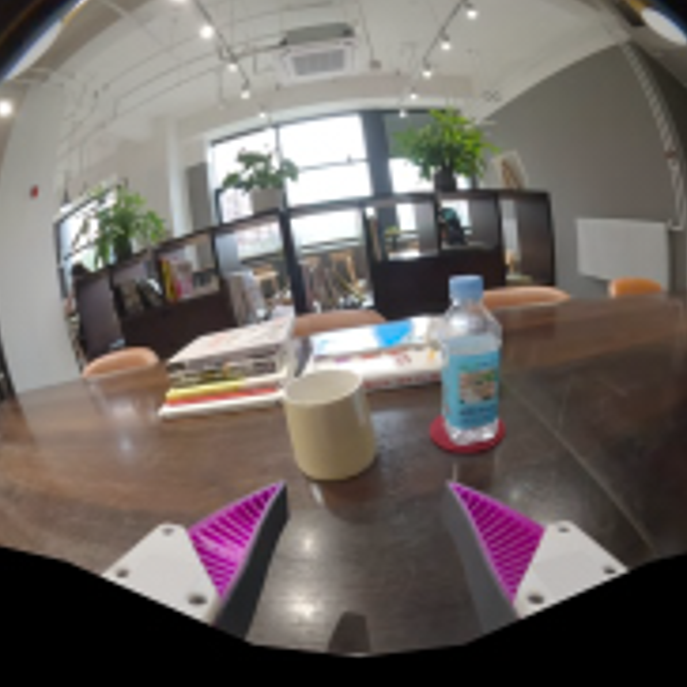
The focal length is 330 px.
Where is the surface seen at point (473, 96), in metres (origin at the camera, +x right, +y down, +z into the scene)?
(2.389, -4.783, 4.555)

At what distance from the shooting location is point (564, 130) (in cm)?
274.3

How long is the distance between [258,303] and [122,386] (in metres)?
1.143

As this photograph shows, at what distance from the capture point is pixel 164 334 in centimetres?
169.2

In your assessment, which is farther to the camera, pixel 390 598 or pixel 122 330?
pixel 122 330

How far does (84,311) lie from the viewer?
66.41 inches

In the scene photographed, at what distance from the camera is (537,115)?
3.131 meters

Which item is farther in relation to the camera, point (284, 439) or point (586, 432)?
point (284, 439)

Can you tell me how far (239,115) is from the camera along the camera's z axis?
4.860 m

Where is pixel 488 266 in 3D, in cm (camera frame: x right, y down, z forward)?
(78.3, -42.9, 164.0)

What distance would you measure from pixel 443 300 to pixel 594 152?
10.191ft

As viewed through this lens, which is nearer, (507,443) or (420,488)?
(420,488)

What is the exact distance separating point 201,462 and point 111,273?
1.875 m

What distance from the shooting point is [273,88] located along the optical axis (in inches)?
178.78

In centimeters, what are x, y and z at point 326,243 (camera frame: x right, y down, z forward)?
(-31.2, -177.8, 568.3)

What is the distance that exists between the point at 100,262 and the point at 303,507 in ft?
7.014

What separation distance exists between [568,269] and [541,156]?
1.698m

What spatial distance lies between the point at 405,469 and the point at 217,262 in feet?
5.132

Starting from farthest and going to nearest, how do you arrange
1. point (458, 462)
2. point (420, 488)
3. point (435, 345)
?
point (435, 345) → point (458, 462) → point (420, 488)

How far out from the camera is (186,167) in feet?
17.925

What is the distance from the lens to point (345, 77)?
4.549 m

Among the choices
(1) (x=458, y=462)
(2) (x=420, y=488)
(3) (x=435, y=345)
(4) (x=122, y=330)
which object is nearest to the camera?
(2) (x=420, y=488)

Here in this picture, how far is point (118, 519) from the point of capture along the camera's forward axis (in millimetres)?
267
